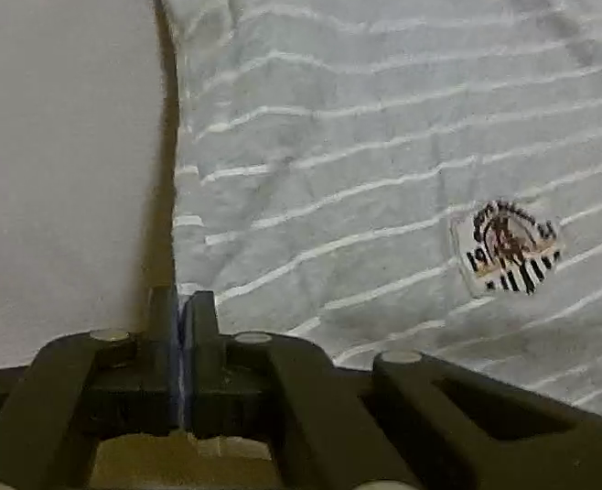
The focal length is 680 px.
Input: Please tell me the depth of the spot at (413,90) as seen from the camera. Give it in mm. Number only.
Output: 303
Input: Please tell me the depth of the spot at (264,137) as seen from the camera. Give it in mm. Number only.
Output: 261
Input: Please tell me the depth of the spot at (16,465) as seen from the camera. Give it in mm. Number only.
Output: 68
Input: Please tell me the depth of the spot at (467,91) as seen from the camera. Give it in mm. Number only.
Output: 319
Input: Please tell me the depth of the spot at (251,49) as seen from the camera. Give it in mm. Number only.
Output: 264
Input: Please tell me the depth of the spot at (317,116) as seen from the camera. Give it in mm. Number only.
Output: 274
